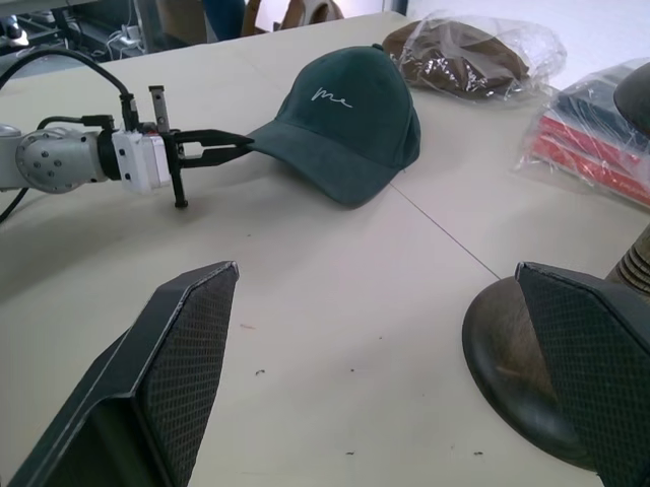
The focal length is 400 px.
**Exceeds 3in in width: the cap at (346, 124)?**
Yes

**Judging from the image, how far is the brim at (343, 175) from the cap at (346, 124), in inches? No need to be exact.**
2in

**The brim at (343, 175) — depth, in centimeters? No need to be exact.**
43cm

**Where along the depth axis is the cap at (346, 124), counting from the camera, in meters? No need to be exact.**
0.44m

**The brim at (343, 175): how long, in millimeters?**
152mm

